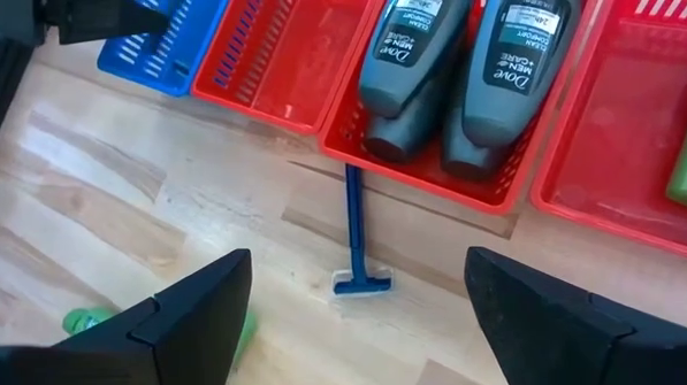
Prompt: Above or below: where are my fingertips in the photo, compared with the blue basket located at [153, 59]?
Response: Below.

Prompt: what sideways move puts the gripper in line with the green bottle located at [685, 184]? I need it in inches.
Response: right: 6.4

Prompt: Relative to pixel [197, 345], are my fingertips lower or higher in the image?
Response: Higher.

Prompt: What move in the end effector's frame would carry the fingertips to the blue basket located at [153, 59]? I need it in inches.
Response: left: 6.6; up: 2.4; forward: 10.1

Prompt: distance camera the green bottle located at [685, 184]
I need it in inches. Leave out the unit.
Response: 7.2

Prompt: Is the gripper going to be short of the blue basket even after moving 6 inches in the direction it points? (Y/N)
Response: Y.

